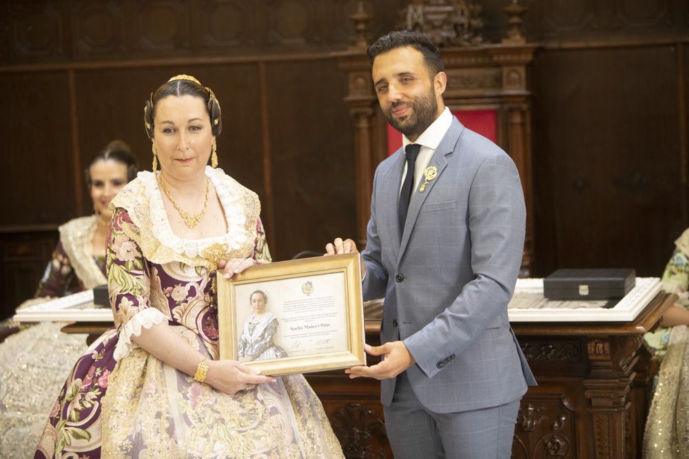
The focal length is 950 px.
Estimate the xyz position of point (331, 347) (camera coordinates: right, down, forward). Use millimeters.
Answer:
(-35, 309, 2471)

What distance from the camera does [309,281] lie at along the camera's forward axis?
98.7 inches

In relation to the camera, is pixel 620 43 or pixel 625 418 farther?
pixel 620 43

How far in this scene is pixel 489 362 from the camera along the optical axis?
2543 mm

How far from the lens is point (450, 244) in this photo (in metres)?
2.51

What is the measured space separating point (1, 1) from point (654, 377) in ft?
17.9

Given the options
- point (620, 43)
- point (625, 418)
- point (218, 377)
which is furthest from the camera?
point (620, 43)

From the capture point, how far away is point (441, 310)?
2.56 m

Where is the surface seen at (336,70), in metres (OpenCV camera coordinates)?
(-0.06, -1.12, 6.69)

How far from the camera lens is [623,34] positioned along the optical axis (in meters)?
6.21

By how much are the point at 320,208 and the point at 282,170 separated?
39cm

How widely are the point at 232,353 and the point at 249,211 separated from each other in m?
0.45

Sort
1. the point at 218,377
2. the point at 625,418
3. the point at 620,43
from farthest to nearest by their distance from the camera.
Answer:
1. the point at 620,43
2. the point at 625,418
3. the point at 218,377

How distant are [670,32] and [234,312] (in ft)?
15.0

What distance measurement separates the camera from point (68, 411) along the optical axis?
255 centimetres

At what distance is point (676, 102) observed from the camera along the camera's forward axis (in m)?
6.14

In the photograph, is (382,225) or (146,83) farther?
(146,83)

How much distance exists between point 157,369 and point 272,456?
380 millimetres

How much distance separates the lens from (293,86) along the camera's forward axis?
677 cm

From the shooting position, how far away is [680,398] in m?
3.71

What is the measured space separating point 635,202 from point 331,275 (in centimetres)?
430

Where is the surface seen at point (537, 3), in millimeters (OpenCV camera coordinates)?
(1280, -1503, 6297)

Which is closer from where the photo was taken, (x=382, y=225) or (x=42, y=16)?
(x=382, y=225)
